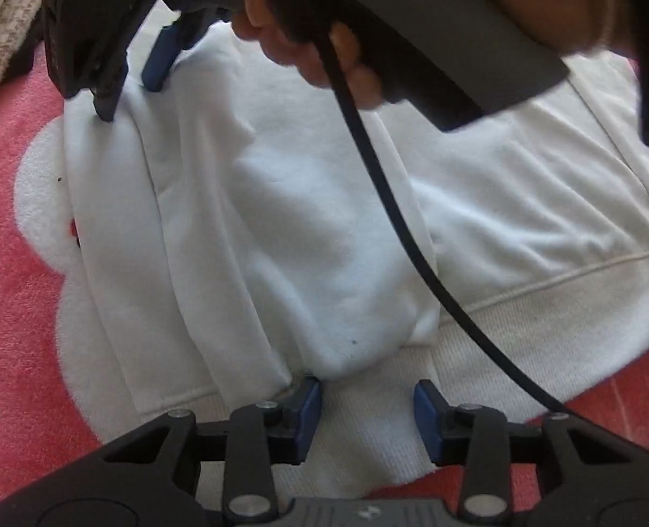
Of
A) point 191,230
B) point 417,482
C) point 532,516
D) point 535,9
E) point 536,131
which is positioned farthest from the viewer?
point 536,131

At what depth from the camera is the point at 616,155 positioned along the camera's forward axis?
0.771ft

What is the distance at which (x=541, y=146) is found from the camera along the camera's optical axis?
0.724 feet

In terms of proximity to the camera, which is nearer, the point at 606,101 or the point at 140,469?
the point at 140,469

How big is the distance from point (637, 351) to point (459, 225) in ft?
0.443

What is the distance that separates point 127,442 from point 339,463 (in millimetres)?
89

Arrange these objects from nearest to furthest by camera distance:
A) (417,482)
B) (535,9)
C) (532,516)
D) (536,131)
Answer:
(532,516) < (535,9) < (417,482) < (536,131)

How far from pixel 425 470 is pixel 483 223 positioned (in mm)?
119

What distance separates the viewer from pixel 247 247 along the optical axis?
0.163 m

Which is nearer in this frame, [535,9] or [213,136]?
[535,9]

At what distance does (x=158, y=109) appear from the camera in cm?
19.5

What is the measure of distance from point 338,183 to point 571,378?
148mm

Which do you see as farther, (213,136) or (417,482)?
(213,136)

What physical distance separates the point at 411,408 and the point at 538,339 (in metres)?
0.076

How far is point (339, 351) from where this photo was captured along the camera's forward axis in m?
0.151

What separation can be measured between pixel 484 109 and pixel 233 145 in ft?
0.376

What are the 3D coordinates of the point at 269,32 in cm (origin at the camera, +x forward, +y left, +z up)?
(12.1, 2.0, 8.0)

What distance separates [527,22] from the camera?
0.090m

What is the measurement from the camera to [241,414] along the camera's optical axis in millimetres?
96

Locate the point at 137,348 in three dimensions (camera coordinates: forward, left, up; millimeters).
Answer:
(153, 79, -34)

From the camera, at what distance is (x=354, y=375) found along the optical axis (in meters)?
0.153

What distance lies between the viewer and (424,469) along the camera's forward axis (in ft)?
0.465

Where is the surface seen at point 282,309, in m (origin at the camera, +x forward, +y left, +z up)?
(0.154, 0.016, -0.018)
